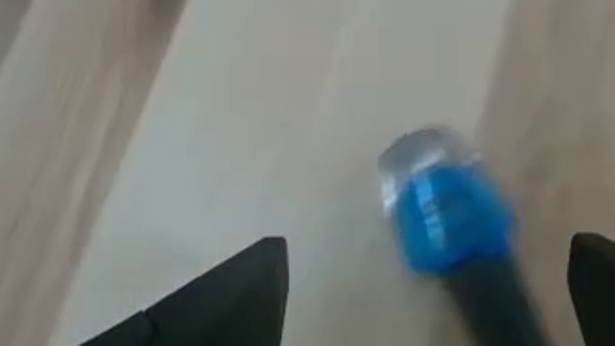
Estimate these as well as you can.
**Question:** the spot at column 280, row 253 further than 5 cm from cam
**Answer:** Yep.

